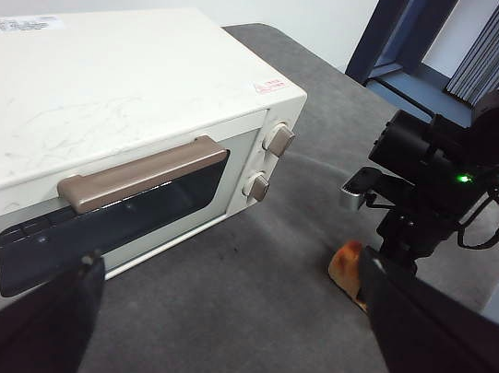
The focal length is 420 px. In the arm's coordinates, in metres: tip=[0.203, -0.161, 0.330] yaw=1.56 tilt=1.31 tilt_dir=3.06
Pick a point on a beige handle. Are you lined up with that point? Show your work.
Beige handle: at (91, 192)
Where the gripper would land if lowered straight down: below the image
Offset right in the image: about -0.073 m
Offset up in the image: about 0.133 m
Image right, in the arm's axes = (cos(yaw), sin(yaw)) = (cos(1.56), sin(1.56)) = (0.011, 1.000)
Image up, in the arm's axes = (-sin(yaw), cos(yaw)) = (-1.000, 0.011)
Move = offset right * image right + offset up * image up = -0.073 * (0.011, 1.000) + 0.133 * (-1.000, 0.011) = (-0.134, -0.072) m
Goal = tip + move = (0.203, -0.161) + (-0.134, -0.072) = (0.069, -0.233) m
Length of the move = sqrt((-0.134)^2 + (-0.072)^2) = 0.152 m
Lined up (within 0.02 m)? 0.152 >= 0.02, so no
